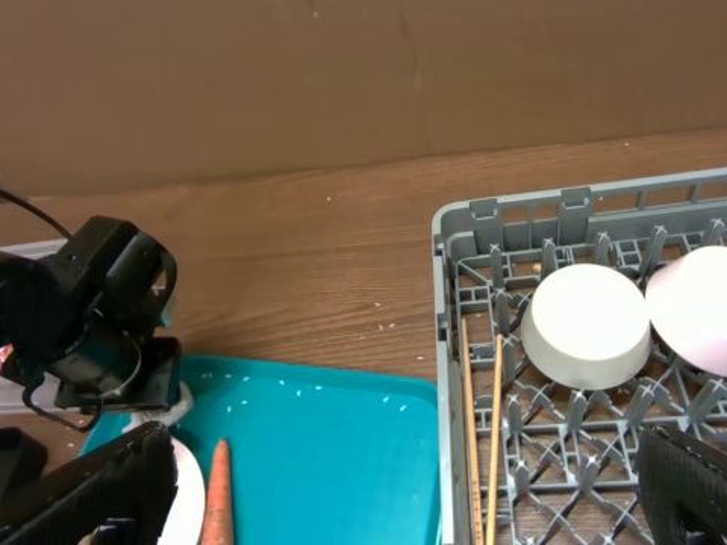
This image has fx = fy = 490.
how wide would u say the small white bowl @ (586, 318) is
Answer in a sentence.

In reality, the small white bowl @ (586, 318) is 10.8 cm wide.

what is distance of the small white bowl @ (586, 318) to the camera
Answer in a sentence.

The small white bowl @ (586, 318) has a depth from the camera of 42.7 cm.

